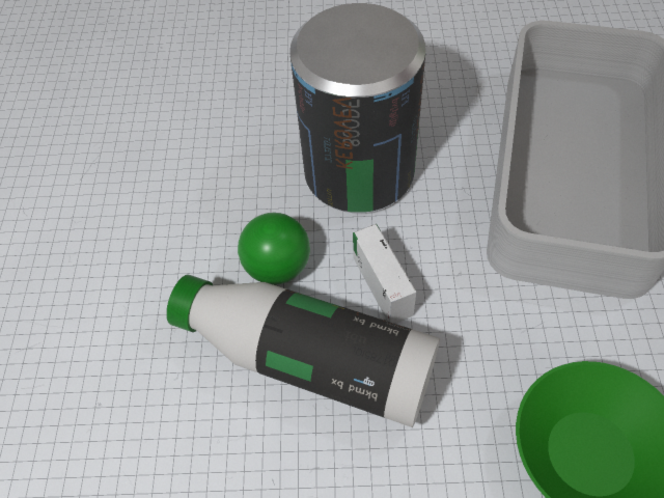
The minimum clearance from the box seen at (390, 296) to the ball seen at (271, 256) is 0.026 m.
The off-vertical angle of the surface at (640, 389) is 40 degrees.
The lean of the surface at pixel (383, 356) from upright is 81 degrees.
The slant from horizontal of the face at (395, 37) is 0 degrees.
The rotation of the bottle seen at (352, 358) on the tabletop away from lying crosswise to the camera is 21 degrees.
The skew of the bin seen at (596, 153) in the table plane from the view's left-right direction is 77 degrees.
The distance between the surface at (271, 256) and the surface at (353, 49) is 0.121 m.
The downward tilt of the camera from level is 57 degrees.
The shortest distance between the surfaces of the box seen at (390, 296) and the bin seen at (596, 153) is 0.059 m.
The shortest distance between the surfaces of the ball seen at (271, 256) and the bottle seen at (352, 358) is 0.007 m.
